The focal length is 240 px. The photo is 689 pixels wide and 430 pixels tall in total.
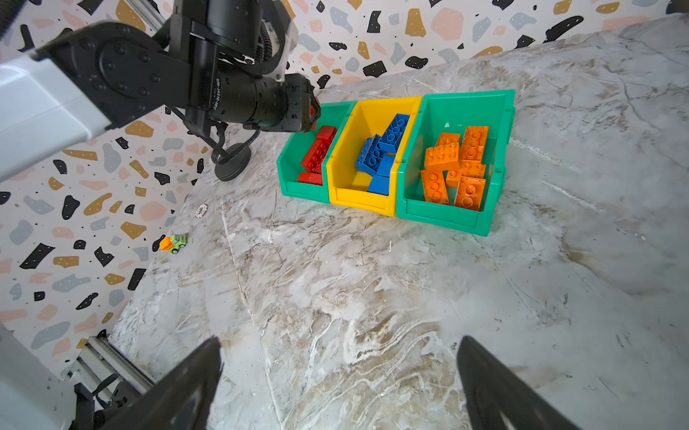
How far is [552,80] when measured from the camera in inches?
15.29

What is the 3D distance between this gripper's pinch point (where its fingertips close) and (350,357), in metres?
0.267

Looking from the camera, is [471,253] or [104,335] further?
[104,335]

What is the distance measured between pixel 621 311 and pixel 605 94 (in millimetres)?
288

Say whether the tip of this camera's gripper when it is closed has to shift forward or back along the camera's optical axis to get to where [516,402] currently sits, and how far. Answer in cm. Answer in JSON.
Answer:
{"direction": "back", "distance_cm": 3.1}

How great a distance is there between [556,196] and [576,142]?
0.278 ft

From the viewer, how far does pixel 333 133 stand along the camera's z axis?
511mm

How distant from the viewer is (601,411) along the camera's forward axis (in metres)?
0.220

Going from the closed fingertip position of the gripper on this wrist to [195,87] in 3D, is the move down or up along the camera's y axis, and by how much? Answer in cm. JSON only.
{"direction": "up", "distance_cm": 15.6}

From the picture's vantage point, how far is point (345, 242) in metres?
0.412

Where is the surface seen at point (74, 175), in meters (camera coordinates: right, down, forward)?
(-0.608, -0.082, 0.551)

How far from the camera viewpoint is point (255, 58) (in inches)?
9.94

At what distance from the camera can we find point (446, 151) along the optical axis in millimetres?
357

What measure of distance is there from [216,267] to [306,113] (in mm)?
373

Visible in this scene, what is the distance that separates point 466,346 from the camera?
0.293 feet

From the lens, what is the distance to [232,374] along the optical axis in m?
0.386

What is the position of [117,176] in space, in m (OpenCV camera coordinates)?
(-0.569, -0.090, 0.616)

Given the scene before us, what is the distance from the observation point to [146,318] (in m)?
0.536

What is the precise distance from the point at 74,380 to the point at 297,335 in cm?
58.6

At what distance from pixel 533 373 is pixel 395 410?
0.151 metres

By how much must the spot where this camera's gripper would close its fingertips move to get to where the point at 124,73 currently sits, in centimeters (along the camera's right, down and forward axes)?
(-16.1, -14.9, 8.5)

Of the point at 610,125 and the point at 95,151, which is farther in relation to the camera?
the point at 95,151

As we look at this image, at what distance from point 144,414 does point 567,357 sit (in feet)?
1.140

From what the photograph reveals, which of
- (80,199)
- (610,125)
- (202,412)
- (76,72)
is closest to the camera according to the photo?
(202,412)

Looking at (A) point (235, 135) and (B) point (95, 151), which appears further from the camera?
(A) point (235, 135)

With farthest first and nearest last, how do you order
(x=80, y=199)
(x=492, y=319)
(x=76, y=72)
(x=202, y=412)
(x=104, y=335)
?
1. (x=104, y=335)
2. (x=80, y=199)
3. (x=492, y=319)
4. (x=76, y=72)
5. (x=202, y=412)

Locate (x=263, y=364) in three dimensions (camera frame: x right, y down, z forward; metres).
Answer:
(-0.117, 0.218, 0.372)
